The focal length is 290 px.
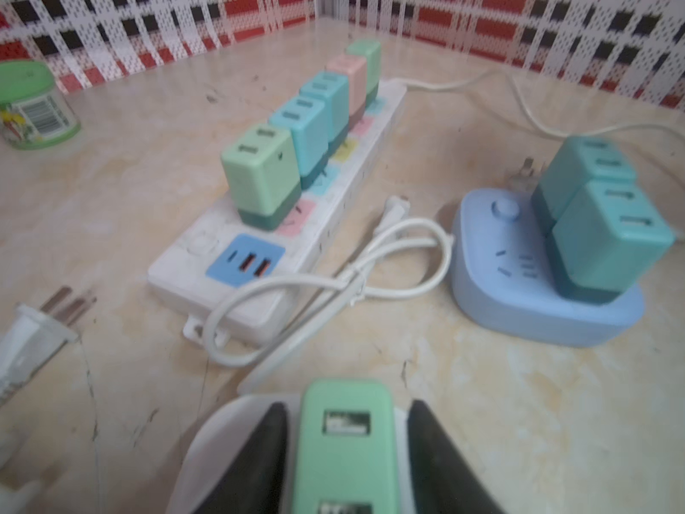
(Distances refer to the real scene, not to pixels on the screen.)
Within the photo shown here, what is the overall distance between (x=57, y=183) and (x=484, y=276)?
0.358 m

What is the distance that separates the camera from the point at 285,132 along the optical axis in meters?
0.170

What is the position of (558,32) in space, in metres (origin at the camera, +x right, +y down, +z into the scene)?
(0.339, -0.330, 0.442)

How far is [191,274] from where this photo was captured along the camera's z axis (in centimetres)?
16.4

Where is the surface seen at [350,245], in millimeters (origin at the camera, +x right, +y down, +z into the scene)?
(7, -9, 218)

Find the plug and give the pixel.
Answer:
[345, 444]

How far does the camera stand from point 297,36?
0.534 metres

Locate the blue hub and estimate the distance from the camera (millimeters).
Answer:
(508, 302), 156 millimeters

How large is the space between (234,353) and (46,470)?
0.090 metres

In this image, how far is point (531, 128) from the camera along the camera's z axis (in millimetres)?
328

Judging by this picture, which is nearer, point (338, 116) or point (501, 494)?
point (501, 494)

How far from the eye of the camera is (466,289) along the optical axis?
0.563 ft

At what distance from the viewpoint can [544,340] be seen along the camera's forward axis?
0.171m

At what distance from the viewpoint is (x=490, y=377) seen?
159 mm

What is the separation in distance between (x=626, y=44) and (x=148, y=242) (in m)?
0.648

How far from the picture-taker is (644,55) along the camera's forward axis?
1.315 feet

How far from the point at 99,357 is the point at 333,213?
6.25 inches

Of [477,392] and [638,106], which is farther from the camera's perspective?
[638,106]

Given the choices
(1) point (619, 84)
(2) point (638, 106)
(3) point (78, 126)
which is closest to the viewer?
(3) point (78, 126)
